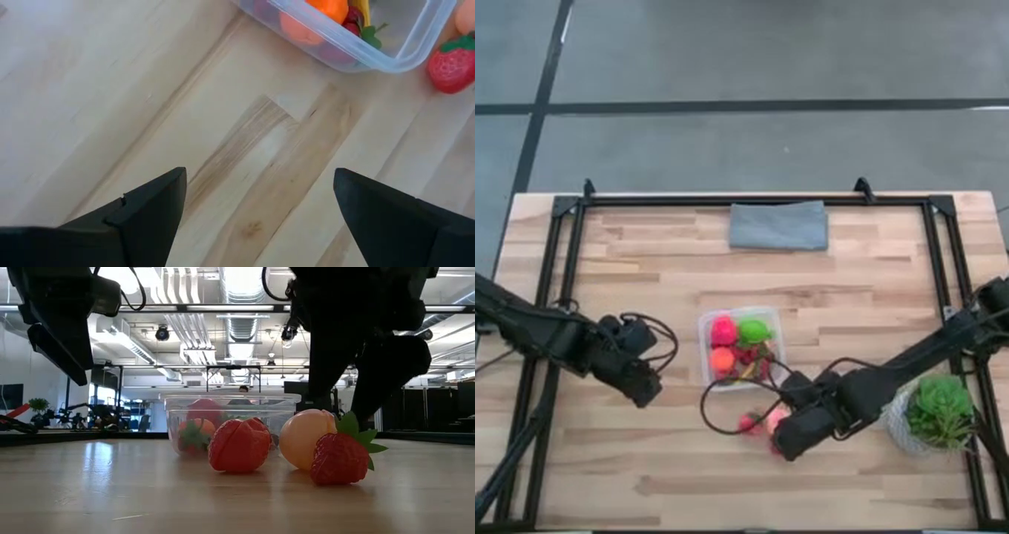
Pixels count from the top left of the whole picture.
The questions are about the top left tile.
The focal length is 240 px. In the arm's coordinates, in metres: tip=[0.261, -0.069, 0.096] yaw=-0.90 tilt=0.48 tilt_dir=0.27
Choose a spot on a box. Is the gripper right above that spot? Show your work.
Box: at (415, 44)
Where the gripper would land: (229, 169)
Error right in the image ≈ 0.118 m
Error up in the image ≈ 0.086 m
Image right, in the arm's axes = (cos(yaw), sin(yaw)) = (cos(-0.90), sin(-0.90)) = (0.622, -0.783)
Image up, in the arm's axes = (-sin(yaw), cos(yaw)) = (0.783, 0.622)
Move = error right · image right + error up · image up = 0.118 · (0.622, -0.783) + 0.086 · (0.783, 0.622) = (0.141, -0.039) m
New position = tip + move = (0.261, -0.069) + (0.141, -0.039) = (0.402, -0.108) m
Distance to move = √(0.141² + (-0.039)²) = 0.146 m
Lined up (within 0.02 m)? 0.146 ≥ 0.02, so no
